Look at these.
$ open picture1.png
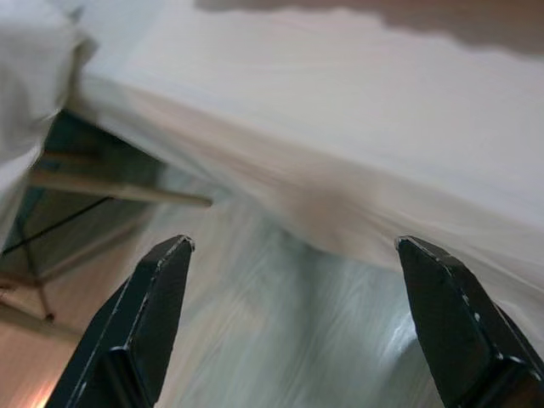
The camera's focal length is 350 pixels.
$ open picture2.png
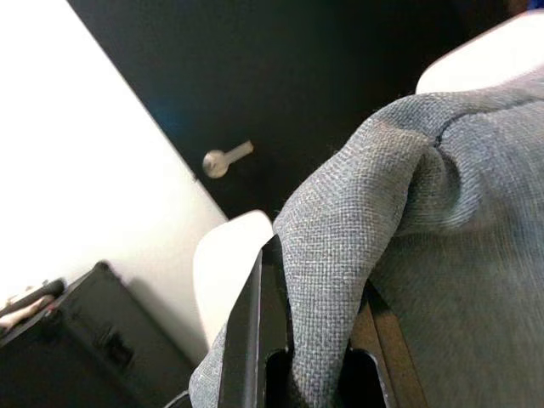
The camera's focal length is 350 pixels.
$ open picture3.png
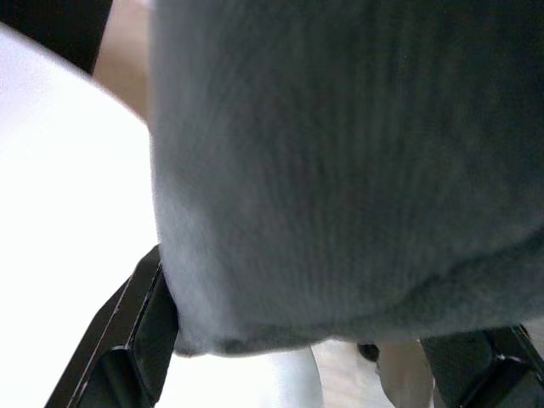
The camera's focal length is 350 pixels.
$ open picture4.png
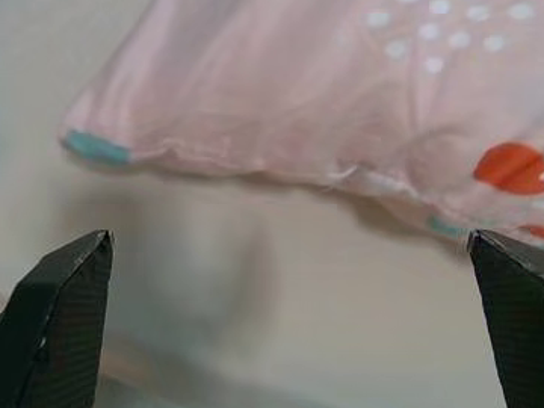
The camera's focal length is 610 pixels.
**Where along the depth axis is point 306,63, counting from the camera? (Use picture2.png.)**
approx. 879 mm

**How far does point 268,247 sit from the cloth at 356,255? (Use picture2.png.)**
approx. 27 mm

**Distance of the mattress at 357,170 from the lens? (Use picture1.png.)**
approx. 213 mm

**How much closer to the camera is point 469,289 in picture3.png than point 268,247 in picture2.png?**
29 mm

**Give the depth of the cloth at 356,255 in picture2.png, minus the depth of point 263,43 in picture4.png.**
-138 mm

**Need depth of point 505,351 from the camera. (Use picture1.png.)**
approx. 64 mm

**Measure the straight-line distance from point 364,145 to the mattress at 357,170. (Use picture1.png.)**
approx. 16 mm

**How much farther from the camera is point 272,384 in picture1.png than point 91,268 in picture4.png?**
486 mm

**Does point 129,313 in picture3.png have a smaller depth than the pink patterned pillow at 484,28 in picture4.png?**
yep

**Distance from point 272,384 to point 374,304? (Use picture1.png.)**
approx. 219 mm

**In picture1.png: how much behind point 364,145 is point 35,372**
approx. 543 mm

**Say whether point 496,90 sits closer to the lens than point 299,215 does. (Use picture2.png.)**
nope

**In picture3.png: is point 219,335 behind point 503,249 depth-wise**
yep

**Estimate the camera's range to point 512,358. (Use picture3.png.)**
approx. 64 mm

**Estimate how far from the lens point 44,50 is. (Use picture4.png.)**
approx. 334 mm

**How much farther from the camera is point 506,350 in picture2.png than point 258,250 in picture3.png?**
35 mm

